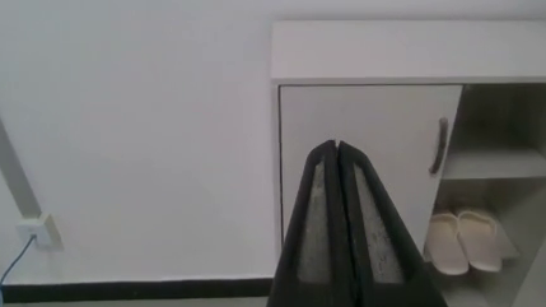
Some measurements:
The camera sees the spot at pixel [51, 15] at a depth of 63 cm.
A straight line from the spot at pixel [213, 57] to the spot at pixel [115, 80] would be 16 cm long.
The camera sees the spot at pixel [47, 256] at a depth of 88 cm.
